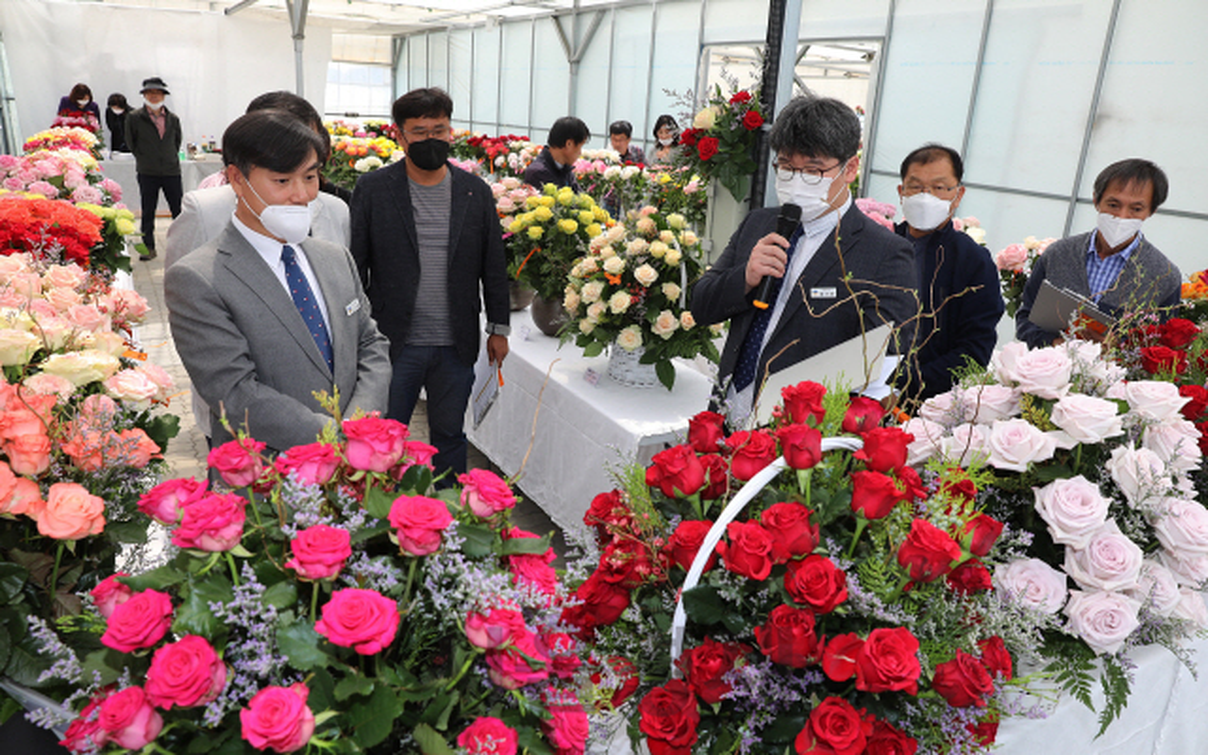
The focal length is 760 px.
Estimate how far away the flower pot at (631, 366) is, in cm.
279.5
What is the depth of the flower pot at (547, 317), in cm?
327.0
